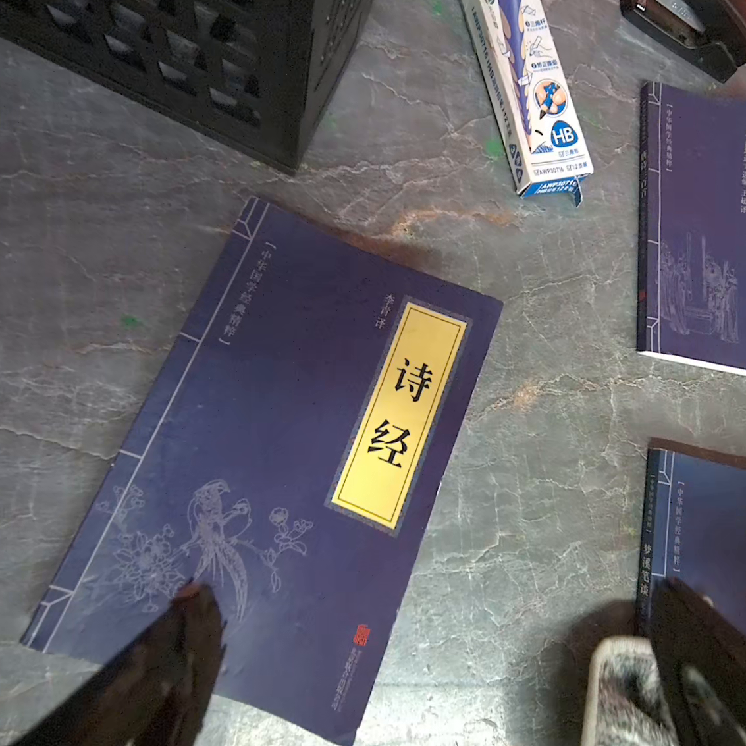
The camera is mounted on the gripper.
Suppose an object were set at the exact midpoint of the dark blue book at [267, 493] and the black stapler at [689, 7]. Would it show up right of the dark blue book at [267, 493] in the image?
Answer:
yes
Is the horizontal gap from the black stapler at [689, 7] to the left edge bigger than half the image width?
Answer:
yes
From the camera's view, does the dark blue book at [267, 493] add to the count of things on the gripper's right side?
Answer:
no
